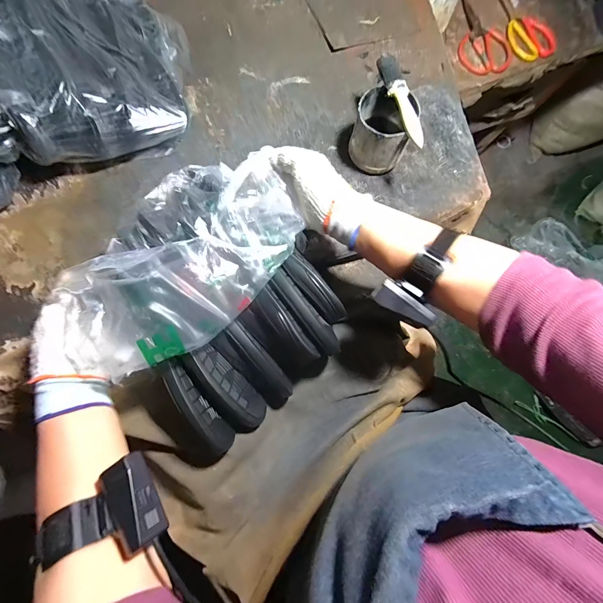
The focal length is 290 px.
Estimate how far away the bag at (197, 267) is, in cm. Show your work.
Edge pixels: (78, 365), (279, 175)
Real span across the view ≈ 31.7 cm
Span in the image = √((279 − 78)² + (365 − 175)²) = 277 px
Distance from the camera = focal length × real span / span in the image = 290 × 31.7 / 277 = 33.2 cm
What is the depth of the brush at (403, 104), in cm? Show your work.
Edge pixels: (383, 54), (421, 148)
Real span across the view ≈ 14.2 cm
Span in the image = √((421 − 383)² + (148 − 54)²) = 101 px
Distance from the camera = focal length × real span / span in the image = 290 × 14.2 / 101 = 40.8 cm
